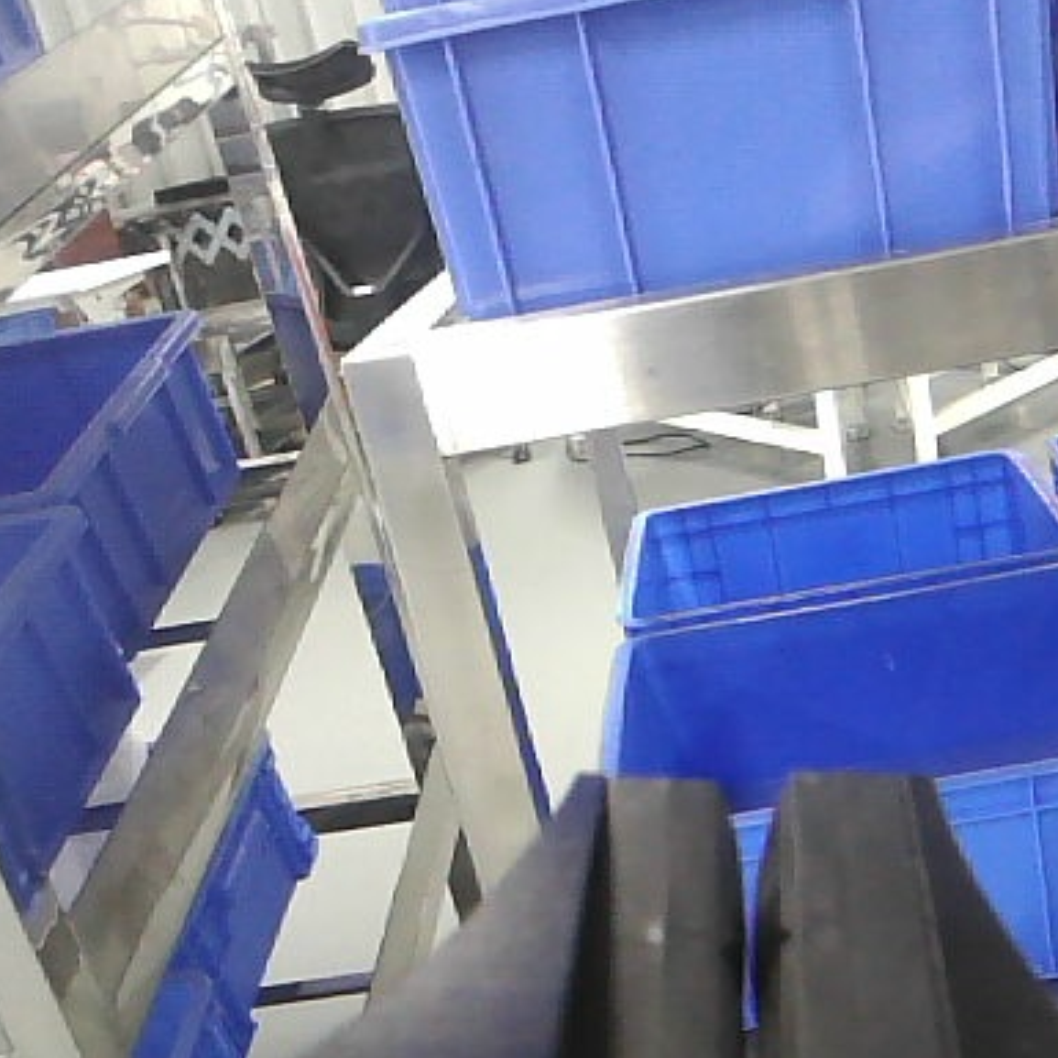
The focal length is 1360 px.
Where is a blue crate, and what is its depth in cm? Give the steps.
Location: (630, 130)
Endpoints: (413, 141), (1053, 141)
Apparent size = 1053 - 413 = 640 px
True size ~ 32.4 cm
Depth = focal length * true size / apparent size = 1360 * 32.4 / 640 = 68.8 cm
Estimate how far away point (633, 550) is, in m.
1.345
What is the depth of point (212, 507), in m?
1.226
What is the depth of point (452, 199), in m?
0.706
